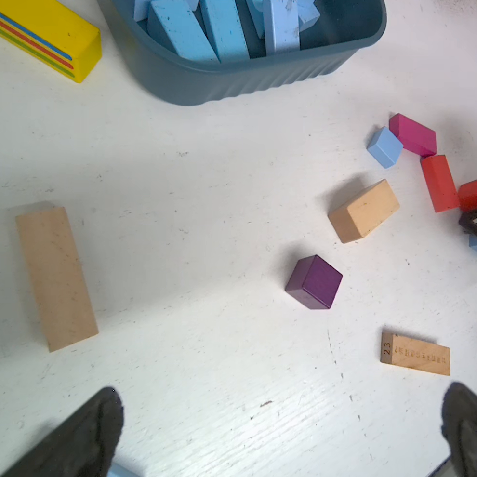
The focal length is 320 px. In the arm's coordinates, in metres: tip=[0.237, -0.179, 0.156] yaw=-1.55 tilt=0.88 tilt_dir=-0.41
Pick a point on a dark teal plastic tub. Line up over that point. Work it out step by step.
Dark teal plastic tub: pixel (159, 64)
Where the gripper would land: (187, 360)
Error right in the image ≈ -0.042 m
Error up in the image ≈ 0.164 m
Image right, in the arm's axes = (cos(yaw), sin(yaw)) = (cos(-1.55), sin(-1.55)) = (0.021, -1.000)
Image up, in the arm's axes = (-sin(yaw), cos(yaw)) = (1.000, 0.021)
Move = error right × image right + error up × image up = -0.042 × (0.021, -1.000) + 0.164 × (1.000, 0.021) = (0.163, 0.045) m
Target = tip + move = (0.237, -0.179) + (0.163, 0.045) = (0.400, -0.134) m
Length of the move = √(0.163² + 0.045²) = 0.169 m
Lined up already (within 0.02 m)? 0.169 ≥ 0.02, so no
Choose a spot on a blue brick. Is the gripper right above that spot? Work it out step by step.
Blue brick: pixel (175, 30)
Where the gripper would land: (187, 360)
Error right in the image ≈ -0.034 m
Error up in the image ≈ 0.214 m
Image right, in the arm's axes = (cos(yaw), sin(yaw)) = (cos(-1.55), sin(-1.55)) = (0.021, -1.000)
Image up, in the arm's axes = (-sin(yaw), cos(yaw)) = (1.000, 0.021)
Move = error right × image right + error up × image up = -0.034 × (0.021, -1.000) + 0.214 × (1.000, 0.021) = (0.213, 0.038) m
Target = tip + move = (0.237, -0.179) + (0.213, 0.038) = (0.450, -0.141) m
Length of the move = √(0.213² + 0.038²) = 0.216 m
Lined up (within 0.02 m)? 0.216 ≥ 0.02, so no
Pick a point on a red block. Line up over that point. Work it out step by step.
Red block: pixel (435, 166)
Where the gripper would land: (187, 360)
Error right in the image ≈ 0.261 m
Error up in the image ≈ 0.183 m
Image right, in the arm's axes = (cos(yaw), sin(yaw)) = (cos(-1.55), sin(-1.55)) = (0.021, -1.000)
Image up, in the arm's axes = (-sin(yaw), cos(yaw)) = (1.000, 0.021)
Move = error right × image right + error up × image up = 0.261 × (0.021, -1.000) + 0.183 × (1.000, 0.021) = (0.188, -0.257) m
Target = tip + move = (0.237, -0.179) + (0.188, -0.257) = (0.425, -0.436) m
Length of the move = √(0.188² + (-0.257)²) = 0.318 m
Lined up already (within 0.02 m)? 0.318 ≥ 0.02, so no
